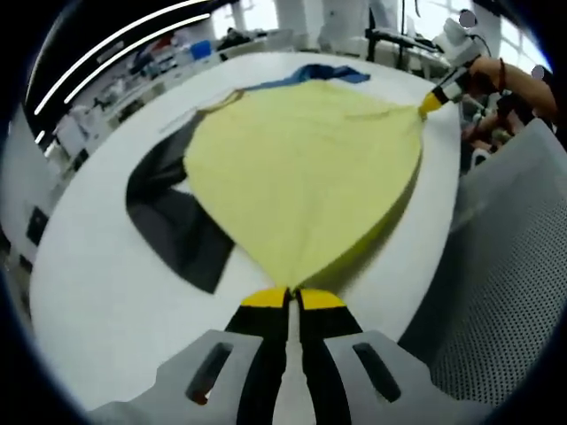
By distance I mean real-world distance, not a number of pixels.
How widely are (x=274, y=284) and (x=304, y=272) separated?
2.9cm

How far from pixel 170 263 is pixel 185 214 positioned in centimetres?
5.8

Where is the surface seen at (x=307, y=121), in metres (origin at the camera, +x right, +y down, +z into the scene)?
(0.026, -0.127, 0.259)

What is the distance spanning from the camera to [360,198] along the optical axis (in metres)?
0.169

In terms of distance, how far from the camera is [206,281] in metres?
0.148

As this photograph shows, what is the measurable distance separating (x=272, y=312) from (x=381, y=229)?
12.3 cm

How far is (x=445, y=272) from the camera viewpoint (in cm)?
12.0

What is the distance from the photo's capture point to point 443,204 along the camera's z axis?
0.524 ft

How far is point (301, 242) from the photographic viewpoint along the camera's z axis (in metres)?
0.150

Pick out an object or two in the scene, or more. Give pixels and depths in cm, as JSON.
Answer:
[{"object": "dark template", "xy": [173, 217], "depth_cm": 18.5}]

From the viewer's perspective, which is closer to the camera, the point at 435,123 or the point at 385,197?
the point at 385,197

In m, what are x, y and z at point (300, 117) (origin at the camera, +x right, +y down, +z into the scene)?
(0.016, -0.140, 0.269)

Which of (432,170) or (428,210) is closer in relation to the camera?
(428,210)

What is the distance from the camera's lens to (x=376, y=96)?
31.2 centimetres

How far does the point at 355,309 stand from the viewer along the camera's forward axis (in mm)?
122

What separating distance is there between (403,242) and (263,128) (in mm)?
236

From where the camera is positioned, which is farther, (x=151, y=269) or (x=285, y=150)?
(x=285, y=150)

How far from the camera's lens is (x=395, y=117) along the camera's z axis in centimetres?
25.1
